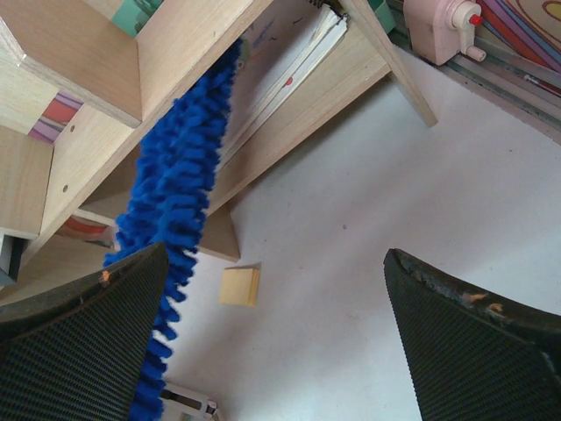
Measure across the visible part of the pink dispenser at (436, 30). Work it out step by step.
Actual size: about 7.3 cm
Edge pixels: (410, 33), (474, 28)
Apparent size = sqrt((474 - 410)^2 + (33 - 28)^2) = 64 px
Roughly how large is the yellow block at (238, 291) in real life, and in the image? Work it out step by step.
Actual size: about 5.2 cm
Edge pixels: (237, 305), (241, 268)
Apparent size = sqrt((241 - 237)^2 + (305 - 268)^2) = 37 px
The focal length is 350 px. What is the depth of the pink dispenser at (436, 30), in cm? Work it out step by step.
Distance from the camera = focal length * actual size / apparent size = 350 * 7.3 / 64 = 39.9 cm
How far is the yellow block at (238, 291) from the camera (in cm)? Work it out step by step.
Distance from the camera = focal length * actual size / apparent size = 350 * 5.2 / 37 = 49.2 cm
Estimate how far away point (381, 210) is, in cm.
40.4
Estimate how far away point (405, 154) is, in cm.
40.7
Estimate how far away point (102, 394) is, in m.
0.096
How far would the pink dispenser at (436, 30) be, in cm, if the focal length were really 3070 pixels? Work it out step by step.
Distance from the camera = focal length * actual size / apparent size = 3070 * 7.3 / 64 = 350.2 cm
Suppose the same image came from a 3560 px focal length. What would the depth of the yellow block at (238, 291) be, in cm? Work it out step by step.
Distance from the camera = focal length * actual size / apparent size = 3560 * 5.2 / 37 = 500.3 cm
